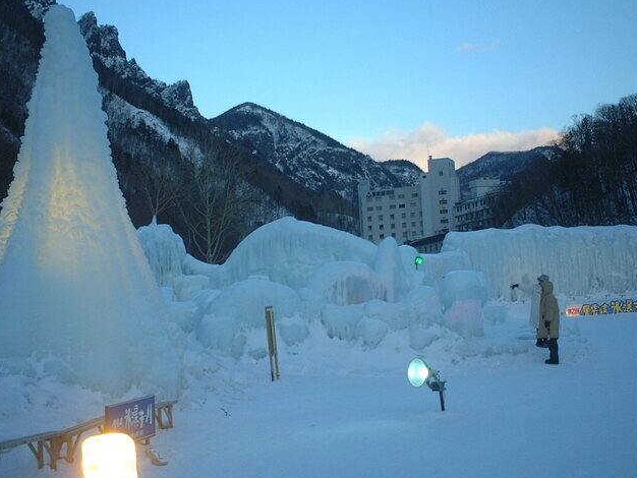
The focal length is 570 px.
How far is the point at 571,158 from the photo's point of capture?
159ft

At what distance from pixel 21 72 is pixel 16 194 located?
6292 cm

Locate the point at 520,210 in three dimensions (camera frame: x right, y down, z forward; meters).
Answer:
(20.72, -2.97, 58.58)

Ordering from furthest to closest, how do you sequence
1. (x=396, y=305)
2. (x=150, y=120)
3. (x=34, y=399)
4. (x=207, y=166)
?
(x=150, y=120), (x=207, y=166), (x=396, y=305), (x=34, y=399)

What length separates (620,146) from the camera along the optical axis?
153ft

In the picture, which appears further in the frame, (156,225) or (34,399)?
(156,225)

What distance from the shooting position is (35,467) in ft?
19.3

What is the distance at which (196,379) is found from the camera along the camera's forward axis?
32.9 ft

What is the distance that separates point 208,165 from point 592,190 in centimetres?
3202

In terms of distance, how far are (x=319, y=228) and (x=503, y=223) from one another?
47859 millimetres

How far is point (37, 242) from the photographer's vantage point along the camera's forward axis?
8459 mm

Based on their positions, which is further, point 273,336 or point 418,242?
point 418,242

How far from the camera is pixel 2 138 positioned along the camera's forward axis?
40.1 metres

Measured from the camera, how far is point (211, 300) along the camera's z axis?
51.4 ft

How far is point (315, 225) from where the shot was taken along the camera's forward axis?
1893cm

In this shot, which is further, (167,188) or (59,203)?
(167,188)

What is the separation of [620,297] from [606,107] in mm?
29472

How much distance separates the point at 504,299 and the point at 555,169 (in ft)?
81.0

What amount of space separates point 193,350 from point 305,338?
148 inches

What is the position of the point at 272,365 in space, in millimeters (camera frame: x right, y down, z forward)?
(-976, 2665, 11997)

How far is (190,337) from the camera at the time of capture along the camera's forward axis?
14.9 m

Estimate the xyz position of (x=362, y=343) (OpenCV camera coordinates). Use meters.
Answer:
(1.11, 2.61, 14.28)

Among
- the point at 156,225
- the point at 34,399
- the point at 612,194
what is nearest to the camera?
the point at 34,399
